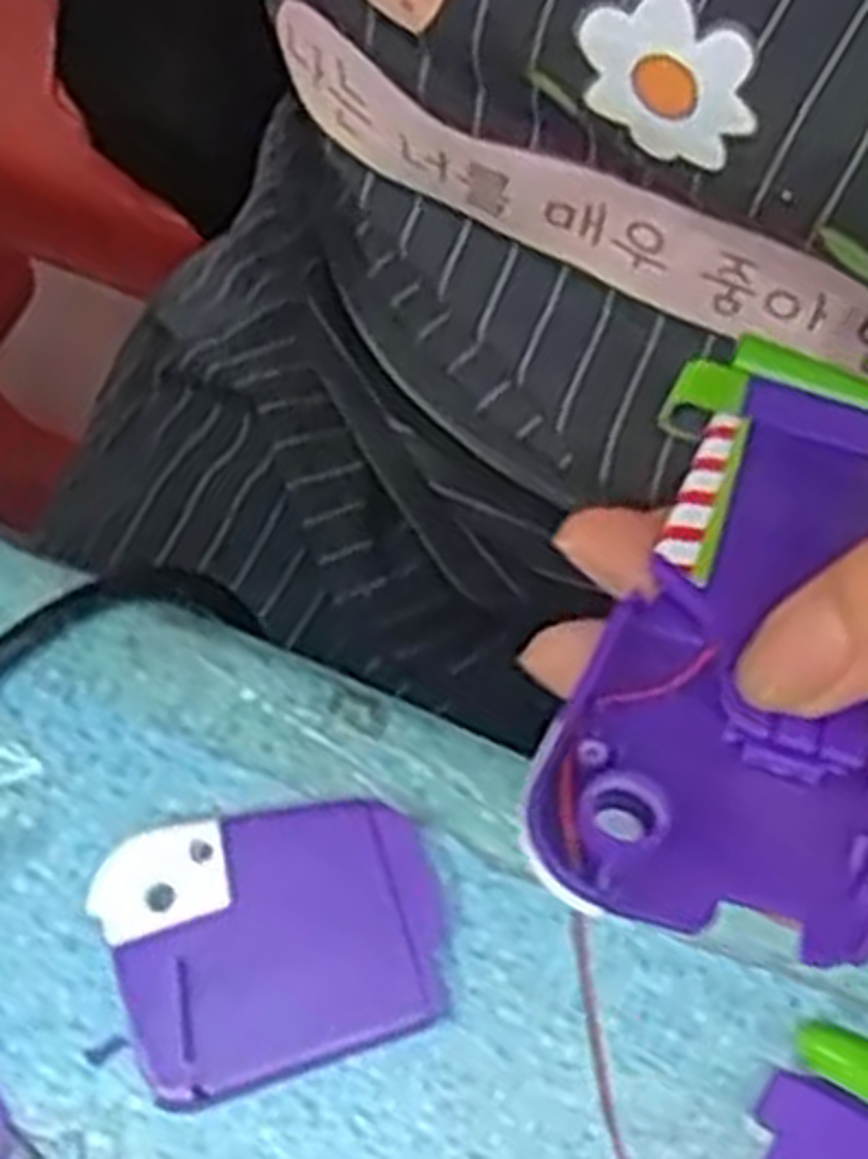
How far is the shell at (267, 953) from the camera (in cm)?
30.5
